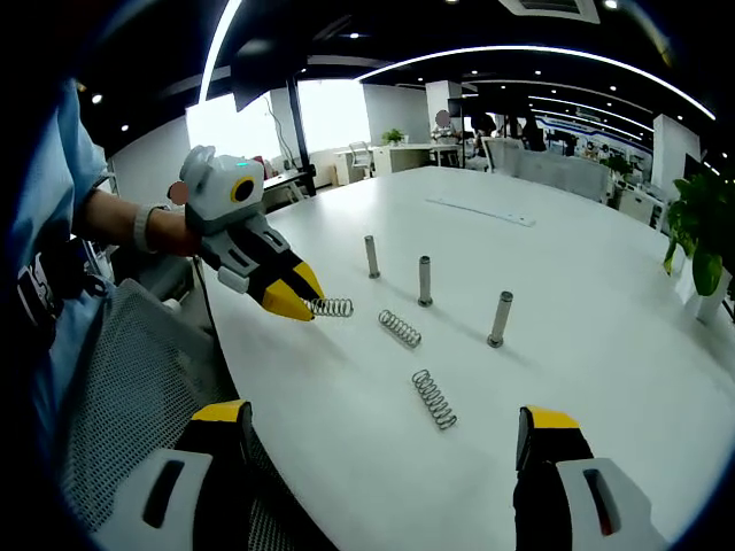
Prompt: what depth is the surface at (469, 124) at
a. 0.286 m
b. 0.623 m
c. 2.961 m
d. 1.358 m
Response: c

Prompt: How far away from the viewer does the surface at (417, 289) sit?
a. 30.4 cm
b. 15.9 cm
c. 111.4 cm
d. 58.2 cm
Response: a

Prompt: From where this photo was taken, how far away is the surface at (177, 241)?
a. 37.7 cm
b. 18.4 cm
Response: b

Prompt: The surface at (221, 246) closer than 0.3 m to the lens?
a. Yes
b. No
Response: a

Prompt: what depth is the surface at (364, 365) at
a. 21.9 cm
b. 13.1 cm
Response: a

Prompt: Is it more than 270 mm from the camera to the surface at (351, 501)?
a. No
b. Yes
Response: a

